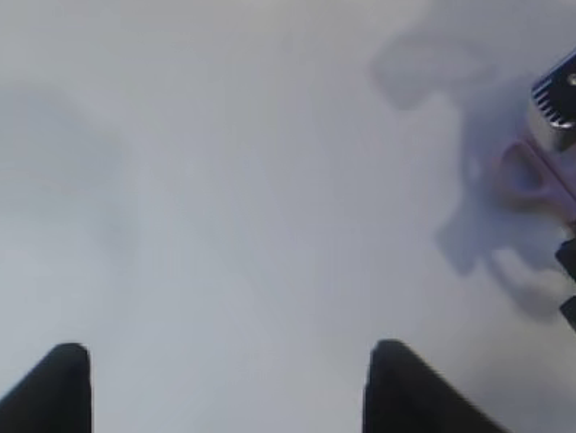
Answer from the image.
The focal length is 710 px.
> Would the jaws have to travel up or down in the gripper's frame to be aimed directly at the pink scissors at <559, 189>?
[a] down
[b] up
[a] down
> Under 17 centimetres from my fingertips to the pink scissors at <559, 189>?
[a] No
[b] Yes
[a] No
